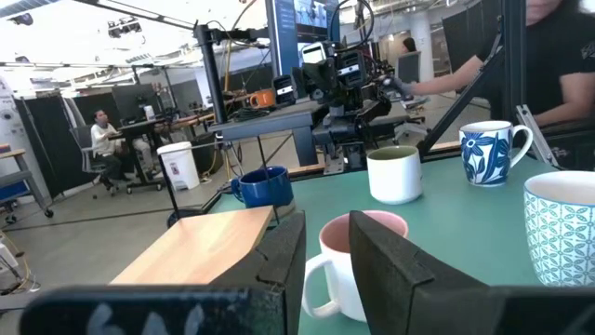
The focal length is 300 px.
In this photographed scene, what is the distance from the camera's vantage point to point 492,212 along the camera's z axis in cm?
46.2

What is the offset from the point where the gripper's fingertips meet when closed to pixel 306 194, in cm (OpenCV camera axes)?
(0.4, 3.5, 58.9)

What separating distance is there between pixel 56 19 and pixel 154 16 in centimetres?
167.6

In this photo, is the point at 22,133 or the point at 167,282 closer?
the point at 167,282

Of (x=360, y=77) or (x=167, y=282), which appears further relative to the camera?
(x=360, y=77)

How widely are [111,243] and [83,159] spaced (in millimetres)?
2414

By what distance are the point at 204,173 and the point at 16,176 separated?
2.222m

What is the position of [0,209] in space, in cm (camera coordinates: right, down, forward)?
(-429.3, 56.2, 427.5)

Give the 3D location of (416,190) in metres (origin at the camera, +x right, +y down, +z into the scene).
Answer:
(0.216, 0.037, 0.560)

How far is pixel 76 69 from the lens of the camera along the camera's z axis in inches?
199.47

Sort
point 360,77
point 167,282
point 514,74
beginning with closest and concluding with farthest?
point 167,282
point 360,77
point 514,74

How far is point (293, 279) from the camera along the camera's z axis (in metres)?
0.072

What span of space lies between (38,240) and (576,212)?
14.997 feet

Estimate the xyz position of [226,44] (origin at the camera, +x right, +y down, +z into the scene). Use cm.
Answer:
(-32.1, -54.9, 130.4)

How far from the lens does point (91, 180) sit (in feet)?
16.297

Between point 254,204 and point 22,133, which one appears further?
point 22,133

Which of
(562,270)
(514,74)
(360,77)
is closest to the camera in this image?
(562,270)

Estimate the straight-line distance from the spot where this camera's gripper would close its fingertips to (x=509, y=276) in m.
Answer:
0.331

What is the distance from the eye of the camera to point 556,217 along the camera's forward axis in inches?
10.86

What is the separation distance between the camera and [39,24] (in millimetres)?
4755

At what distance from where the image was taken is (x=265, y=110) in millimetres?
1337

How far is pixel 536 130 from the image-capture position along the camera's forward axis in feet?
2.037

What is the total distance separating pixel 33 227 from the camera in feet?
12.767

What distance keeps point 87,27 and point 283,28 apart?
17.939 ft

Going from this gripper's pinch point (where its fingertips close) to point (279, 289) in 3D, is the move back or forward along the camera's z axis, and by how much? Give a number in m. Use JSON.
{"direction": "back", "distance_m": 0.052}

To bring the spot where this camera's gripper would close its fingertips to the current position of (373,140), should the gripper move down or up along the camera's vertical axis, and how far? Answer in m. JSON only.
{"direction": "up", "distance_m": 0.096}

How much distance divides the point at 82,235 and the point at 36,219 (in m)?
1.668
